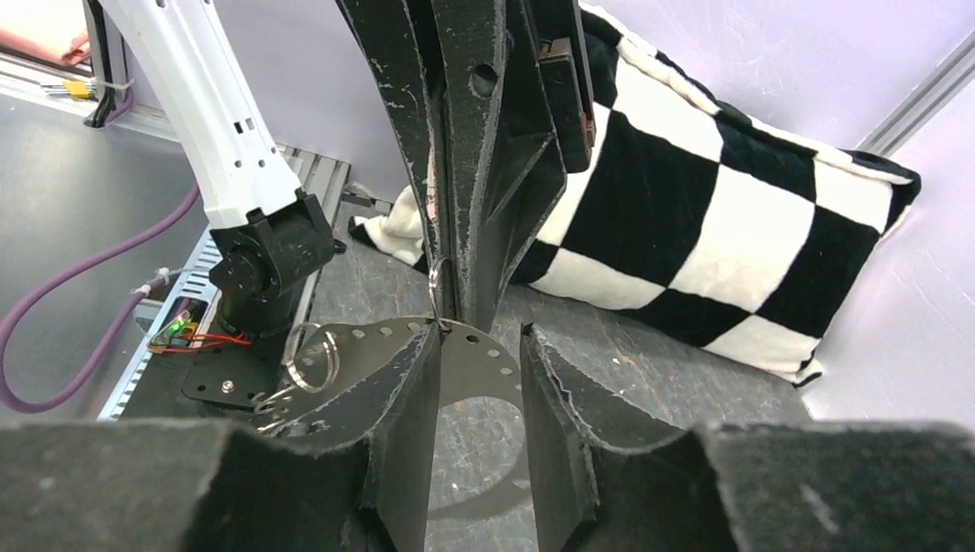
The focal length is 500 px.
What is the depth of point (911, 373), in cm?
63.0
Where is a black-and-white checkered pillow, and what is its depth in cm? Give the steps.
Pixel: (722, 219)
Edges: (638, 318), (744, 115)
Size in the image = √((744 − 638)² + (318 − 115)²) = 229 px
Actual size ≈ 27.8 cm
Depth = focal length × actual size ÷ size in the image = 500 × 27.8 ÷ 229 = 60.7 cm
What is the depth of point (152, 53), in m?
0.327
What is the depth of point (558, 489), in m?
0.078
